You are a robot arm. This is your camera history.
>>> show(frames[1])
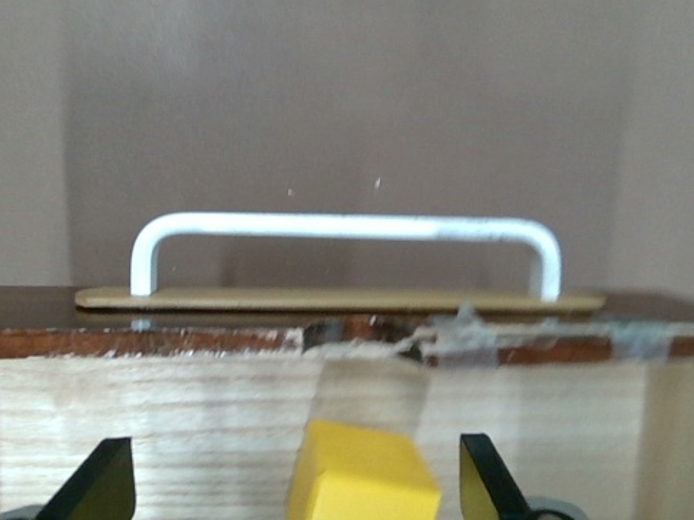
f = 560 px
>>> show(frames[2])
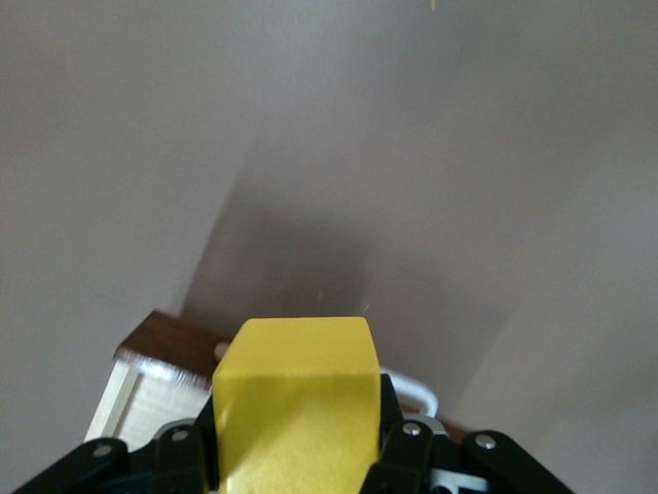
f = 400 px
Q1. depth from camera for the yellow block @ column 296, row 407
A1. 11.3 cm

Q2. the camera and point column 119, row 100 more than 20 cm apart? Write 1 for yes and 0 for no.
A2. 1

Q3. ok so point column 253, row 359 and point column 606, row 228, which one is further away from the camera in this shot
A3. Point column 606, row 228

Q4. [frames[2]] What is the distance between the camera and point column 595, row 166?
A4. 42.9 cm

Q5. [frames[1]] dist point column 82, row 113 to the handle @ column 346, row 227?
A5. 20.0 cm

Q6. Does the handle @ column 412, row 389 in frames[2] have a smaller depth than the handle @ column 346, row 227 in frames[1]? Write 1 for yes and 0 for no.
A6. 0

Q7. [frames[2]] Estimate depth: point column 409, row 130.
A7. 40.3 cm

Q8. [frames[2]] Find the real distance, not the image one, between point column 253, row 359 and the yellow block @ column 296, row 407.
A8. 1.9 cm

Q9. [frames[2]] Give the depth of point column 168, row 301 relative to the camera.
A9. 42.7 cm

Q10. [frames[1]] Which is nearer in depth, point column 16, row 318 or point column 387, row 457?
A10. Point column 16, row 318

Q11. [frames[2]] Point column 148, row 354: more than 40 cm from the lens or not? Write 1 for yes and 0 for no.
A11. 0

